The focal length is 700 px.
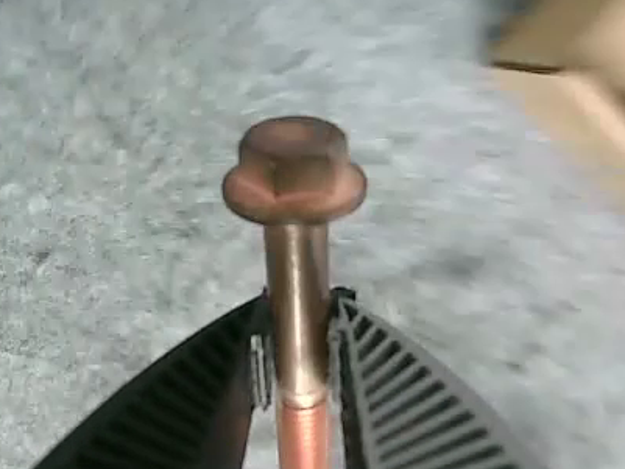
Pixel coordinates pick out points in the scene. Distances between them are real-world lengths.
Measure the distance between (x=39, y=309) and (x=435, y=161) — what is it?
13.9 cm

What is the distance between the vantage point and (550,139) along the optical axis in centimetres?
24.1

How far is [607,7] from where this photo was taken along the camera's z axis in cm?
18.7

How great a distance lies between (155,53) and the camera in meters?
0.21

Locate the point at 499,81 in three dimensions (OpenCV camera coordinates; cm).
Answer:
(6.2, -5.0, 23.2)

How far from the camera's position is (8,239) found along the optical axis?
220 millimetres

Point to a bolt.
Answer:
[293, 231]

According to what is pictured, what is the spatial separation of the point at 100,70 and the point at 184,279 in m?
0.07

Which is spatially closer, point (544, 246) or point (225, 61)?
point (225, 61)

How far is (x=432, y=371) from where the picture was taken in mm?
106

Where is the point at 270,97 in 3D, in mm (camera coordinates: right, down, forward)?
(-13, -44, 221)

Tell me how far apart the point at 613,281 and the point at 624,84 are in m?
0.07

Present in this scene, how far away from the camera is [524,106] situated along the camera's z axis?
23.4 centimetres

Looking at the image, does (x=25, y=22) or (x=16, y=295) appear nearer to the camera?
(x=25, y=22)

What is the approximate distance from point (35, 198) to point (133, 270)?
0.124 feet

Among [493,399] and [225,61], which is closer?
[225,61]

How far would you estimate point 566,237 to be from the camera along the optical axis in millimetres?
253

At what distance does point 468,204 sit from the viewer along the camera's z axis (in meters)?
0.24
